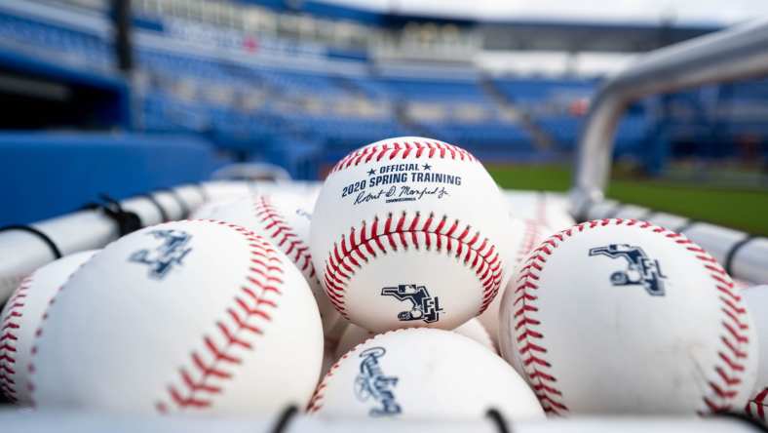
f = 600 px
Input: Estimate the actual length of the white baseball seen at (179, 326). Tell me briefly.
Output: It measures roughly 7cm.
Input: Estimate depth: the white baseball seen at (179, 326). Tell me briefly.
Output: The white baseball seen at (179, 326) sits about 14cm away.
